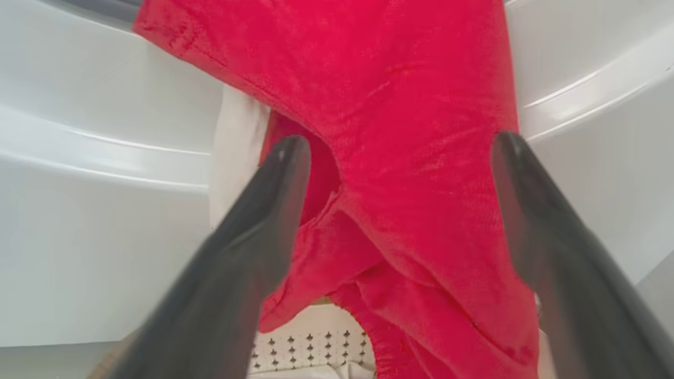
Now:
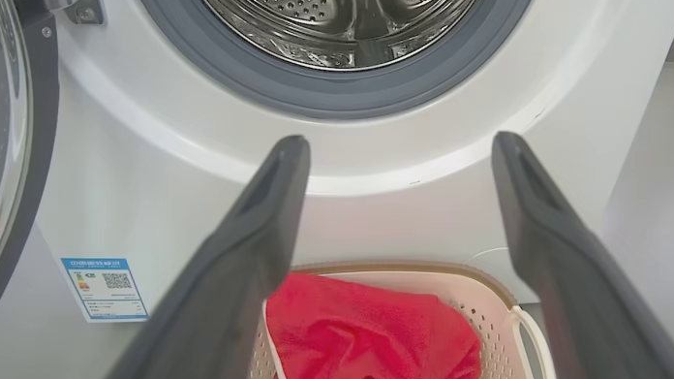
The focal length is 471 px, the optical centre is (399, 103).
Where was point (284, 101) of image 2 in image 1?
[93, 6]
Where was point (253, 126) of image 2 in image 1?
[43, 61]
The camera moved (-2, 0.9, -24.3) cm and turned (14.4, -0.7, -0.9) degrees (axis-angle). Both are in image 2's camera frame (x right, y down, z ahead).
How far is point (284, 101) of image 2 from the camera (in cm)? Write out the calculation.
Match in image 1: (93, 6)
Lens distortion: small
Corrected for the turn = (93, 6) rotated by (-14.4, 0.7, 0.9) degrees = (108, 121)
Shift in x = 108 - 284 = -176 px
Pixels from centre = 108 - 399 = -291 px
Depth = (focal length * move right - pixels from centre * move ahead) / shift = (471 * (-2) - (-291) * (-24.3)) / (-176) = (-942 - 7071.3) / (-176) = -8013.3 / (-176) = 45.5 cm
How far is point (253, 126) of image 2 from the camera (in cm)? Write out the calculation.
Match in image 1: (43, 61)
Lens distortion: too large to triangulate
Depth ≈ 45.5 cm
